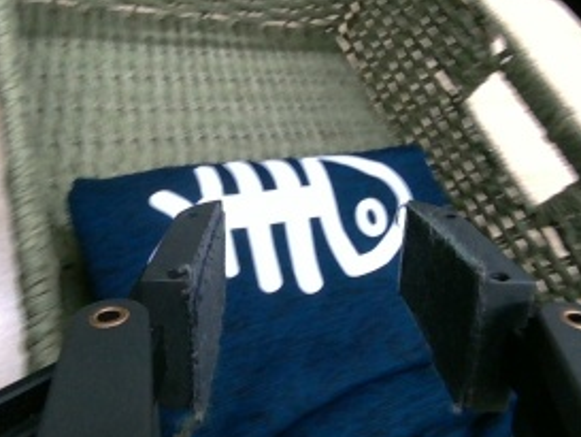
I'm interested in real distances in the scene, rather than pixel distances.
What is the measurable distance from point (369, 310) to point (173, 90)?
19.1 cm

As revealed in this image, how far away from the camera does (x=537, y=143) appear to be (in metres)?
0.45

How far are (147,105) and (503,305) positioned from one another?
260mm

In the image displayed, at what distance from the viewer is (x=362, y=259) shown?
0.754ft

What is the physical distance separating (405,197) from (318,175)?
0.06m

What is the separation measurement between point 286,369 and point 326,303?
1.51 inches

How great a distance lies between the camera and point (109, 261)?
17.7cm

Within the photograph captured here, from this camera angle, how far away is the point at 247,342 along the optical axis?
186 mm

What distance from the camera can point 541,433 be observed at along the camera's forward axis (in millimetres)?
64

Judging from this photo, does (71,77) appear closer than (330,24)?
Yes

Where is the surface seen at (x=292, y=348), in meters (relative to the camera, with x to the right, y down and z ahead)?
(0.001, 0.054, 0.192)

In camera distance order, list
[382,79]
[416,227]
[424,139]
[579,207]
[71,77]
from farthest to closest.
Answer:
[382,79]
[424,139]
[71,77]
[579,207]
[416,227]

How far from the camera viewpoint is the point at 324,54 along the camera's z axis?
384 mm

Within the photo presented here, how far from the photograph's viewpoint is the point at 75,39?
0.955 feet

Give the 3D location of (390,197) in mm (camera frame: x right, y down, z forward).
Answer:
(55, -12, 259)

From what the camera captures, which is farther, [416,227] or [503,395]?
[416,227]

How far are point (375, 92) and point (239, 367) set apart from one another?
264mm

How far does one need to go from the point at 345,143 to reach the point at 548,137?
0.428 feet

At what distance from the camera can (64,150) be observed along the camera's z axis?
0.25 metres

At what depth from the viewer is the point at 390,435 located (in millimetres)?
178

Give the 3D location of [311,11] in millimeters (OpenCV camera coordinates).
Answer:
(17, -171, 379)

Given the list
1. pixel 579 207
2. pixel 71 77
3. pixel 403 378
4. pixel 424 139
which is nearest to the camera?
pixel 403 378

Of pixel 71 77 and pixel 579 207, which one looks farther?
pixel 71 77
